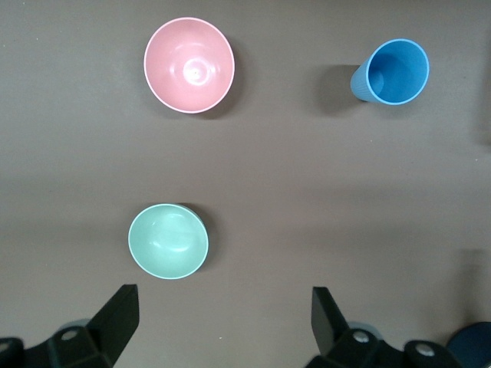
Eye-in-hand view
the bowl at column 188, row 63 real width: 0.135 m
